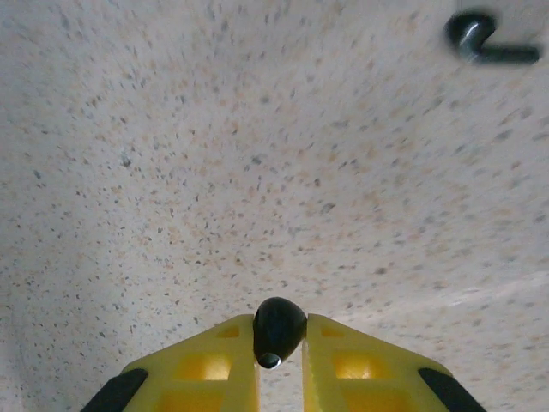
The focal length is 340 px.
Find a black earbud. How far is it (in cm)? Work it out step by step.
Pixel: (279, 330)
Endpoints: (280, 297), (280, 364)
Span in the image = 364 - 297 = 67 px
Real span ≈ 1.7 cm
Depth = focal length × real span / span in the image = 340 × 1.7 / 67 = 8.6 cm
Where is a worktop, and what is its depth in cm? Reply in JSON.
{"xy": [214, 154], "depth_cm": 15.8}
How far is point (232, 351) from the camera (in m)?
0.070
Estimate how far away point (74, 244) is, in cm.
20.0
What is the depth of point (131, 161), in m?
0.173
